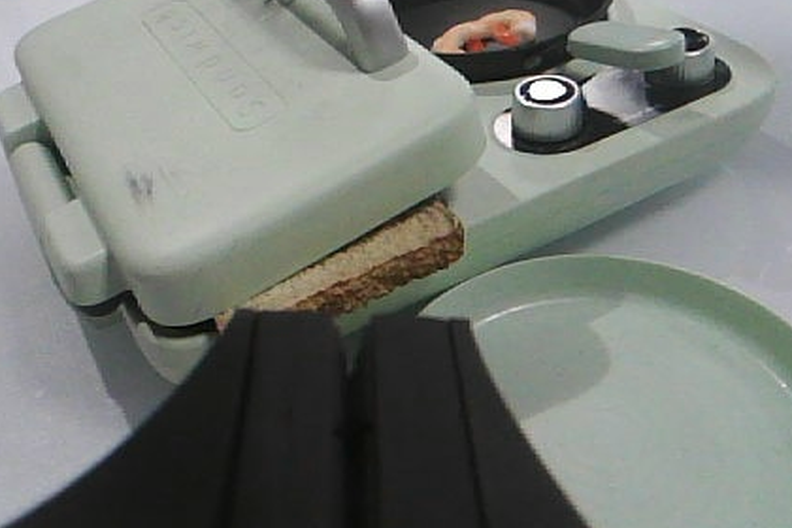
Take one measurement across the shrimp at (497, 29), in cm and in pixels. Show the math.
Actual span ≈ 5.7 cm
Edge pixels: (436, 39), (533, 24)
Span in pixels = sqrt((533 - 436)^2 + (39 - 24)^2) = 98 px
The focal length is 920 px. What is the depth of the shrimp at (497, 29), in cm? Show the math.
Depth = focal length * actual span / span in pixels = 920 * 5.7 / 98 = 53.5 cm
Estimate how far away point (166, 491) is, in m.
0.077
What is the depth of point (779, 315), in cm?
38.8
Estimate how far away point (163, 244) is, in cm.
35.6
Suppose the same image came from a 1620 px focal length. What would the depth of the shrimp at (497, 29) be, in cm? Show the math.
Depth = focal length * actual span / span in pixels = 1620 * 5.7 / 98 = 94.2 cm
